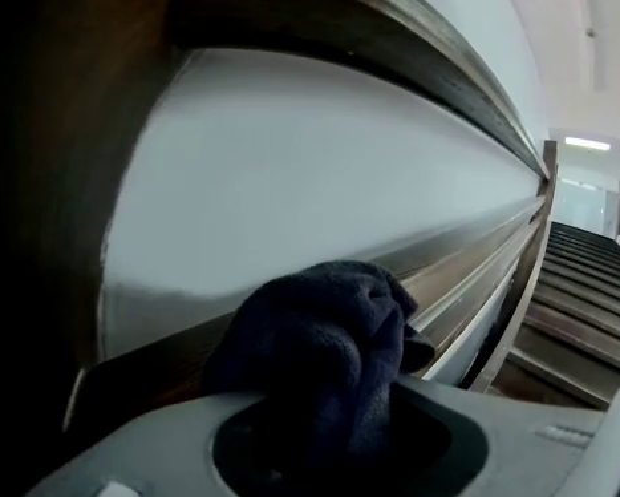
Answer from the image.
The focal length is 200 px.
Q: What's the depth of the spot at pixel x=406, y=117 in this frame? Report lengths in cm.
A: 19.0 centimetres.
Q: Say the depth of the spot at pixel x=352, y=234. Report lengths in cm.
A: 19.2 centimetres.
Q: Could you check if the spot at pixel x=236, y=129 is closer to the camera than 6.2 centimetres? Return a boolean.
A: False
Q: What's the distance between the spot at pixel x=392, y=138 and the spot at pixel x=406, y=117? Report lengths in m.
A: 0.038 metres.
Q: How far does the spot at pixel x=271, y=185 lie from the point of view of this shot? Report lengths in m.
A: 0.147 metres.
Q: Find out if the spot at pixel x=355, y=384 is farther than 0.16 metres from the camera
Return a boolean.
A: False
